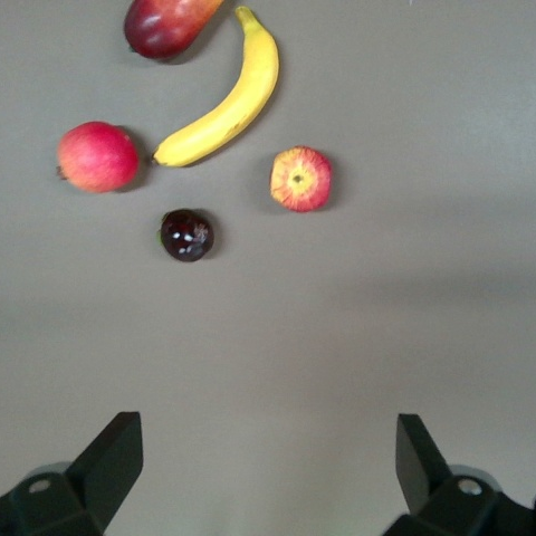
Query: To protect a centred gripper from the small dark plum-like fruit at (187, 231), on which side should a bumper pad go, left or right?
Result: Left
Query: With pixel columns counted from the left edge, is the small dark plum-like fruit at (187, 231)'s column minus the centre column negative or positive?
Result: Negative
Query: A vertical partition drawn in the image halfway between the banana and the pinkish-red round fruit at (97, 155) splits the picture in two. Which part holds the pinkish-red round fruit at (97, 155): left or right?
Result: Left
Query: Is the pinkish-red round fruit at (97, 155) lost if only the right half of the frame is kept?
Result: Yes
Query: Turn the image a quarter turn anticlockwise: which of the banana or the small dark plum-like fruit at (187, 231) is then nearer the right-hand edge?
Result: The small dark plum-like fruit
